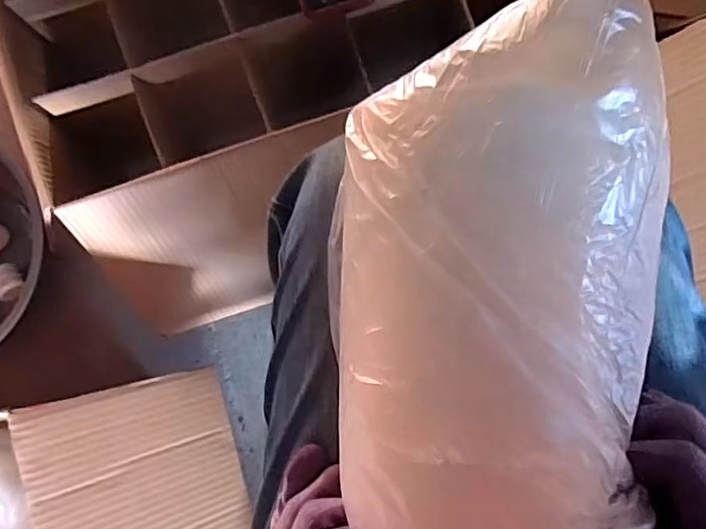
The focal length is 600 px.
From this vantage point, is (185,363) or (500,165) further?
(185,363)

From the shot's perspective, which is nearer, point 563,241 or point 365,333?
point 563,241

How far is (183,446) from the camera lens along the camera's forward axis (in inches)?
24.30

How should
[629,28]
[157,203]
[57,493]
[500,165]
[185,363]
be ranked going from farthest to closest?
[185,363]
[157,203]
[57,493]
[500,165]
[629,28]

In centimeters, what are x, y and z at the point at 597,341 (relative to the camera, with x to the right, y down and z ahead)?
(9.9, 3.2, 24.2)

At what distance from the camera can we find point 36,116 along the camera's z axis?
669mm

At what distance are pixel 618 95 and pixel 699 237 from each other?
1.376 ft

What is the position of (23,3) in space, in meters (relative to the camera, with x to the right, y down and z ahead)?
(-0.369, -0.290, 0.670)

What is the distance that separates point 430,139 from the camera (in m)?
0.240

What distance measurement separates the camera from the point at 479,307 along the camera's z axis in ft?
0.796

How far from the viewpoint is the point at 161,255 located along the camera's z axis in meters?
0.691

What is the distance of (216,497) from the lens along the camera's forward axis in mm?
620

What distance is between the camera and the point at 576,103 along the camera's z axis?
205 millimetres

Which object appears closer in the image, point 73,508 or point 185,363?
point 73,508

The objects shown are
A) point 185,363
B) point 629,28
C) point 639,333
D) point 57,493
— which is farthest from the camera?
point 185,363

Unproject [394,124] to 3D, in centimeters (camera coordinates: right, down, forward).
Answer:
(1.7, -5.8, 25.2)

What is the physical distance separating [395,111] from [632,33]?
9.2 centimetres

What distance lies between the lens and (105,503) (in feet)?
1.841

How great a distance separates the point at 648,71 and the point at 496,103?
50mm

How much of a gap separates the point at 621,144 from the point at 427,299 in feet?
0.301

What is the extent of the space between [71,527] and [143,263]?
0.955 ft

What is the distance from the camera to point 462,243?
0.240 meters

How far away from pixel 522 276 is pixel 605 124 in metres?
0.063
